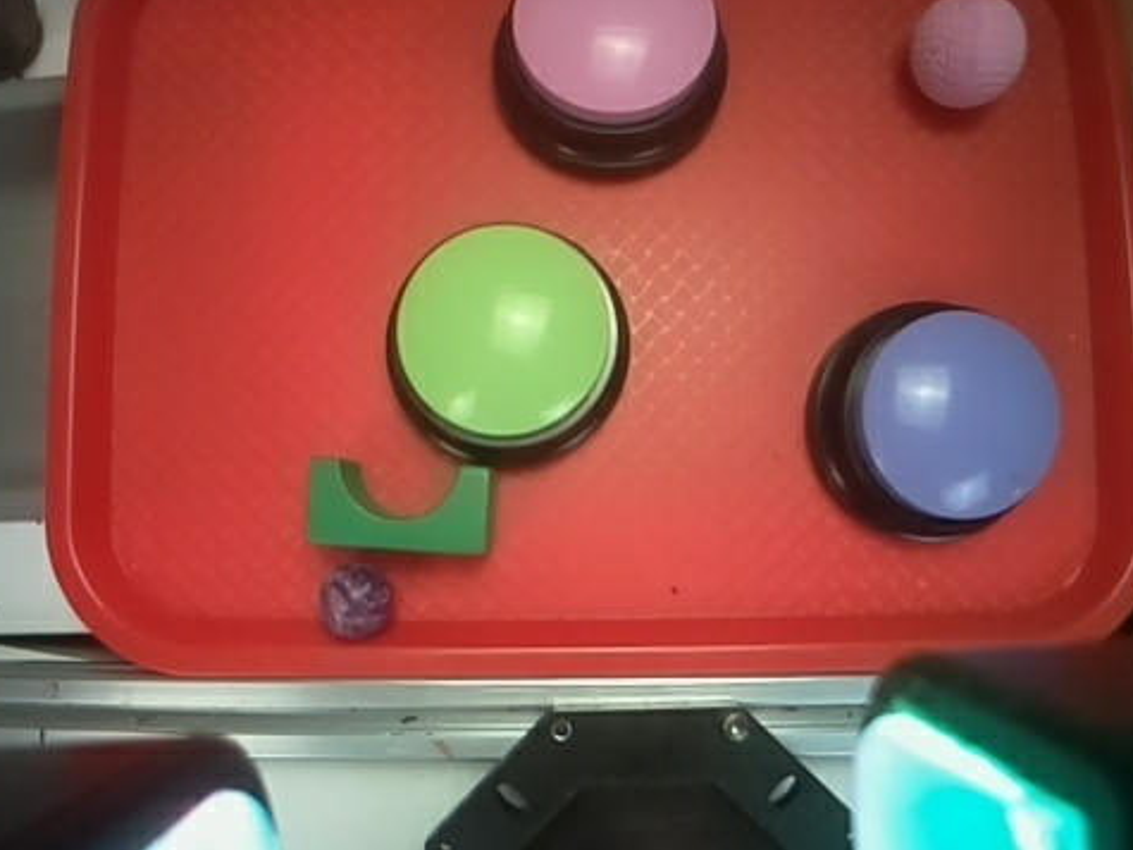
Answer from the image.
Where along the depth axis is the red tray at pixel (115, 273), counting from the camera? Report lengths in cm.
Approximately 30.1 cm.

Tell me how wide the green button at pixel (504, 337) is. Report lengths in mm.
Probably around 75 mm.

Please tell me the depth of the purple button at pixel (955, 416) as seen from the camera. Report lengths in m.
It's about 0.261 m away.

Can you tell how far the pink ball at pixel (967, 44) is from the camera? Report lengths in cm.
Estimated at 27.1 cm.

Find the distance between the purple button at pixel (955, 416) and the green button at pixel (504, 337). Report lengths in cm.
Around 15.4 cm, point to point.

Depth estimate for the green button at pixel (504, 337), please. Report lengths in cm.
Maybe 26.4 cm.

